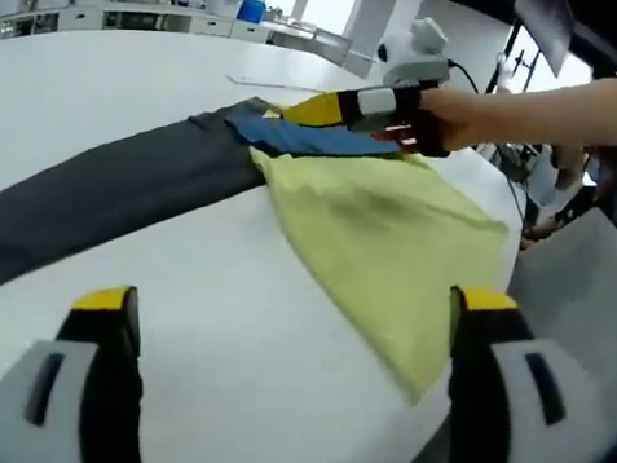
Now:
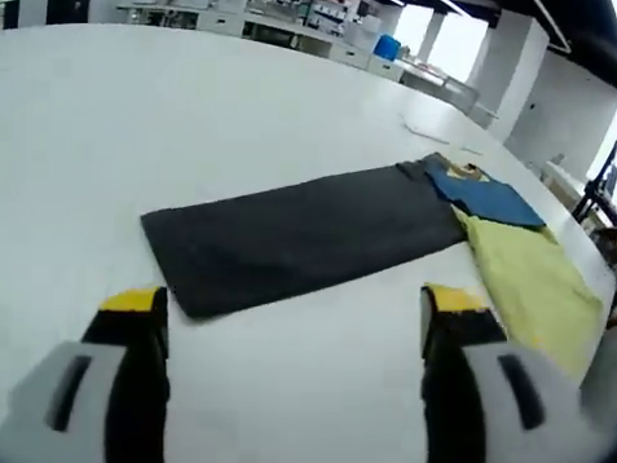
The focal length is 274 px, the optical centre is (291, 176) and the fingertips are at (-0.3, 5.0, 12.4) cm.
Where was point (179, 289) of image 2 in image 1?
out of view
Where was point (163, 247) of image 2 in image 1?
out of view
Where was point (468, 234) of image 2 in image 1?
[264, 174]
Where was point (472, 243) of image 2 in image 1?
[269, 183]
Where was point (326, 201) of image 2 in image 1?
[88, 171]
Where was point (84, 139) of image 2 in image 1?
out of view
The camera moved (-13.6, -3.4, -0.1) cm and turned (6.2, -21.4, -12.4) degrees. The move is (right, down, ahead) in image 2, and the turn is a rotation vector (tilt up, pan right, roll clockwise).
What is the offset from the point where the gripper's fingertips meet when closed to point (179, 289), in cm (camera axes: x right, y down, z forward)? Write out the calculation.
Match in image 1: out of view, so can't triangulate
Estimated depth ≈ 14.6 cm
Right of the camera ≈ -6.8 cm
Down from the camera ≈ 6.8 cm
Offset = (right, down, depth) − fingertips = (-6.8, 6.8, 14.6) − (-0.3, 5.0, 12.4) = (-6.5, 1.8, 2.2) cm
If I closed now, would that point be between the fingertips? no
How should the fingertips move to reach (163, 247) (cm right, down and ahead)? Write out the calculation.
Match in image 1: out of view, so can't triangulate
Estimated depth ≈ 16.6 cm
Right of the camera ≈ -8.6 cm
Down from the camera ≈ 4.8 cm
Offset = (right, down, depth) − fingertips = (-8.6, 4.8, 16.6) − (-0.3, 5.0, 12.4) = (-8.3, -0.2, 4.2) cm
If I closed now, would that point be between the fingertips? no
